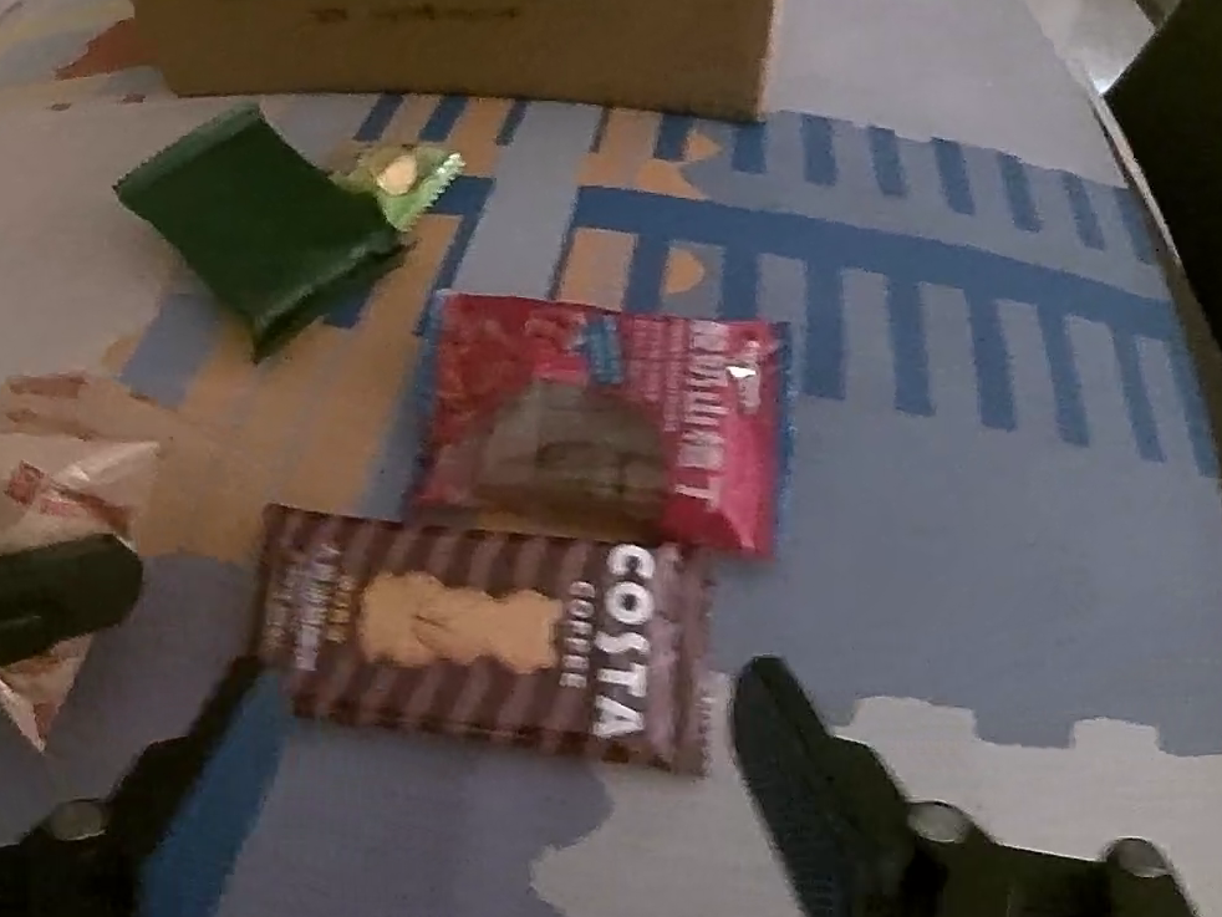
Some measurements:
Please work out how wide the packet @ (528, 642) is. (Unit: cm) 4.0 cm
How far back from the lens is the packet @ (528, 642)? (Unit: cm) 13.9 cm
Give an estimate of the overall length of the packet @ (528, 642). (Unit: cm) 8.7 cm
